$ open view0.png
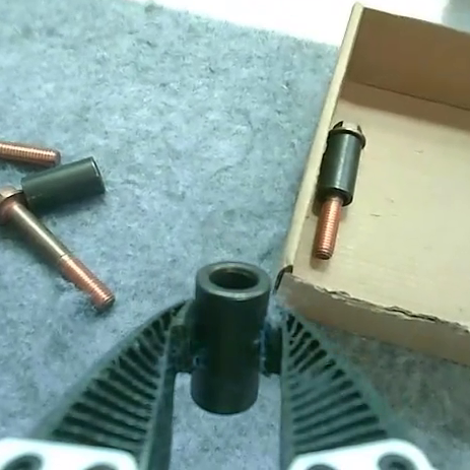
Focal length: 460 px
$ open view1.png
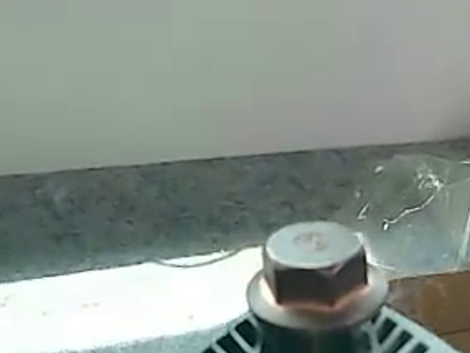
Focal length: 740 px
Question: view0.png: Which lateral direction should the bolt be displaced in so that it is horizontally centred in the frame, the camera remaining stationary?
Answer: right

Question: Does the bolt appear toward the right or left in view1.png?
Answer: right

